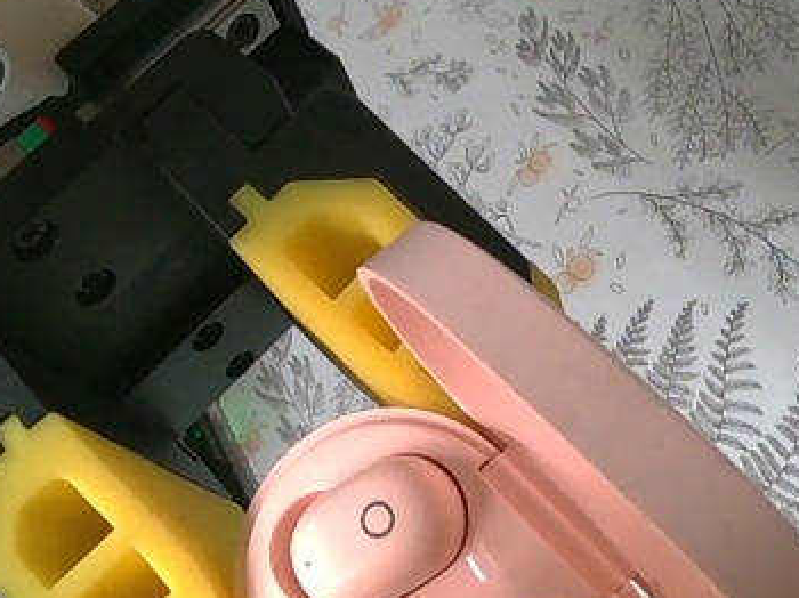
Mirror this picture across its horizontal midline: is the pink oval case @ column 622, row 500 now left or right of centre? Right
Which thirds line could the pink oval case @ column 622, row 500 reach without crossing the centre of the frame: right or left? Right
